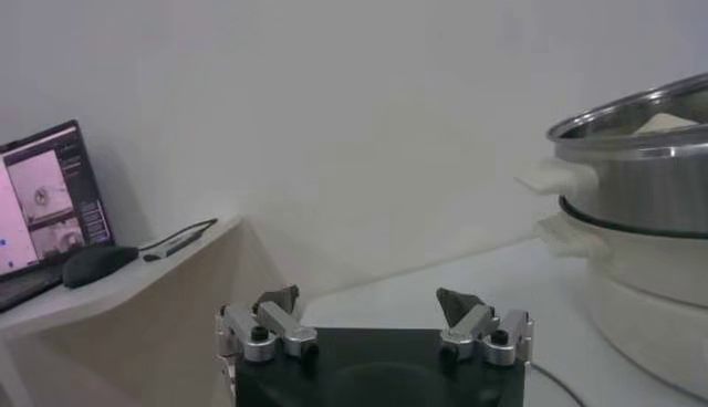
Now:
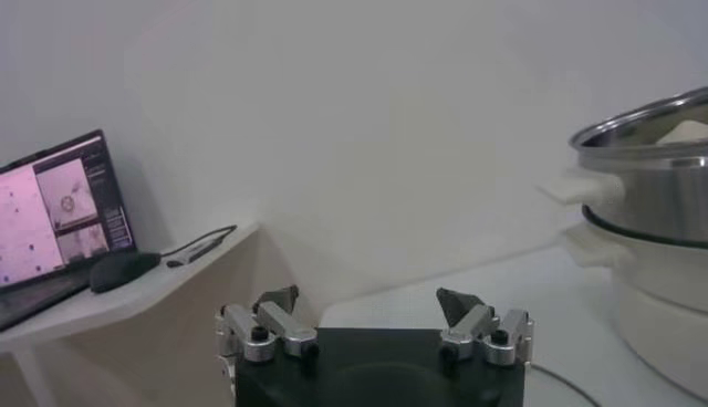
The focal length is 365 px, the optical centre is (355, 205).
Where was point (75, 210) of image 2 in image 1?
[50, 204]
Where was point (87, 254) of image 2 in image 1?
[63, 249]
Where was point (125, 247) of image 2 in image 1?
[102, 241]
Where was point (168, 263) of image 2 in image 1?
[145, 257]
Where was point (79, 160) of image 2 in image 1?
[52, 152]
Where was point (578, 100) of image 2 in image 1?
[558, 94]
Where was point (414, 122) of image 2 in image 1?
[397, 115]
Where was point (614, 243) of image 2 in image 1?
[589, 234]
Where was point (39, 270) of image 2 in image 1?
[11, 266]
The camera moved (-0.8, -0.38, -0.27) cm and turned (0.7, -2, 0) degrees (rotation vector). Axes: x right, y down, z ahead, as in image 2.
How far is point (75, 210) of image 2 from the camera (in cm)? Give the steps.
Match in image 1: (50, 204)
Lens distortion: small
Without the rotation = (50, 204) rotated by (-0.7, 2, 0) degrees = (71, 208)
Shift in x = 71 − 75 = -4 px, too small to triangulate
Estimated depth ≈ 73.1 cm
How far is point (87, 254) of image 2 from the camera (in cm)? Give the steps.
Match in image 1: (63, 249)
Lens distortion: small
Without the rotation = (63, 249) rotated by (-0.7, 2, 0) degrees = (83, 252)
Shift in x = 83 − 87 = -4 px, too small to triangulate
Estimated depth ≈ 73.6 cm
